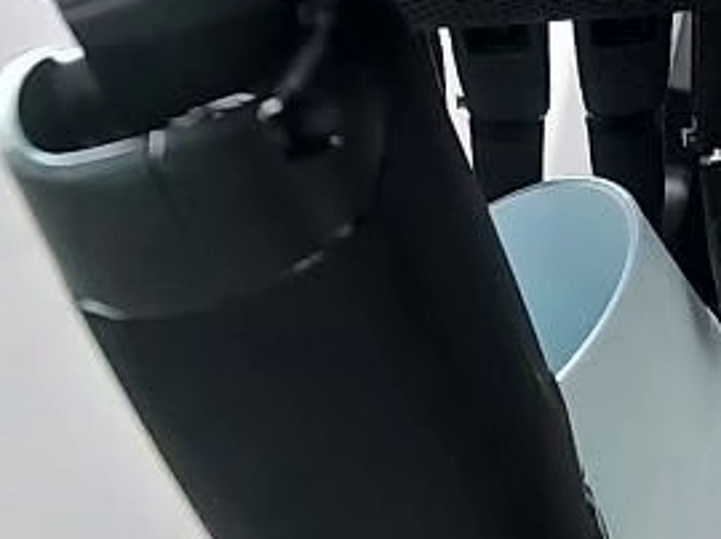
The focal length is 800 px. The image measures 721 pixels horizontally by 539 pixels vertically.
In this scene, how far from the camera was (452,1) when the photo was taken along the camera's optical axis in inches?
3.23

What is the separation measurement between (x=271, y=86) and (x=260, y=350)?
0.063 ft

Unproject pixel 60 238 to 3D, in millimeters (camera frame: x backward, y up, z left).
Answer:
(-62, 2, 20)

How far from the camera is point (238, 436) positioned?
0.216 feet

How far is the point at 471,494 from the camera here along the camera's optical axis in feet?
0.225

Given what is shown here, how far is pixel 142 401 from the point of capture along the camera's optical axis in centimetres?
6.8

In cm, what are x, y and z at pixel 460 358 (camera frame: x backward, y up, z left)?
(-6.5, -0.7, -0.8)

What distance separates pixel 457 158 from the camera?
0.067 meters

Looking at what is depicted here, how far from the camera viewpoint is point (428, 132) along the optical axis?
0.206 feet

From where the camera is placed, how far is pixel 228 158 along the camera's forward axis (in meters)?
0.056

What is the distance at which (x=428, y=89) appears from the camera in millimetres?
64

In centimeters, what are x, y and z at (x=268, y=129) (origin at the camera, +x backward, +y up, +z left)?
(-5.5, 0.9, 0.6)

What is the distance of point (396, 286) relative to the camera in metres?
0.061
